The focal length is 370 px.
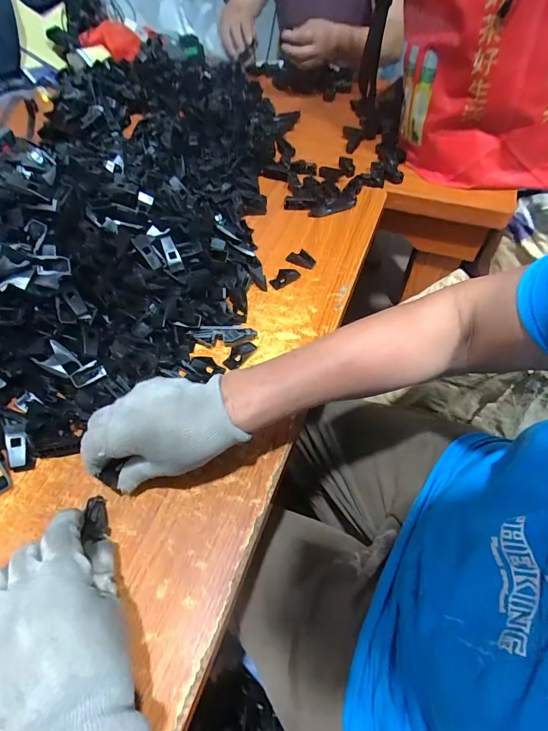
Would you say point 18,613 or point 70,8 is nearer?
point 18,613

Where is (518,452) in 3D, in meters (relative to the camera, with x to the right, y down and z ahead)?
(0.191, 0.068, 0.292)

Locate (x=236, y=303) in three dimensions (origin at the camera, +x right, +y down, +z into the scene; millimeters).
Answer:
(-47, -78, 471)

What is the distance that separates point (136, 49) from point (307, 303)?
0.833m

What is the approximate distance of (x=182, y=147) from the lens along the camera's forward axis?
2.099 feet

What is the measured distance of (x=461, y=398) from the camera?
536 mm

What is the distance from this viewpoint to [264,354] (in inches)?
16.89

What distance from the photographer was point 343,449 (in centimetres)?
55.2

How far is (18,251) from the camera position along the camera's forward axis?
362 millimetres

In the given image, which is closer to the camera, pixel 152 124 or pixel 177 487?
pixel 177 487

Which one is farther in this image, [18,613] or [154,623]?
[154,623]

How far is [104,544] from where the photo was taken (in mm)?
298

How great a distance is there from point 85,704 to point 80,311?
0.312 metres

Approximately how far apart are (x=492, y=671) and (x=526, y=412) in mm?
360

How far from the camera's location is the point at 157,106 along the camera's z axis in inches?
31.75

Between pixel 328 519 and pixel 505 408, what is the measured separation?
311mm

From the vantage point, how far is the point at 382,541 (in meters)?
0.410

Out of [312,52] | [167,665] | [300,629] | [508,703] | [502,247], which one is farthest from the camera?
[312,52]

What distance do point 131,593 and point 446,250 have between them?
0.716 metres

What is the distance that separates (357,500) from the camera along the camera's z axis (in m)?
0.499

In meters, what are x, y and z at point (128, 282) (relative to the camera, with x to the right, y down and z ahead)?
(-0.159, -0.091, 0.408)

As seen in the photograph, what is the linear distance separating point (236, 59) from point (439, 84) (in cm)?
53.3

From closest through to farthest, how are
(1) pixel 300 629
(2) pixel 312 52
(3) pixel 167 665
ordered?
1. (3) pixel 167 665
2. (1) pixel 300 629
3. (2) pixel 312 52
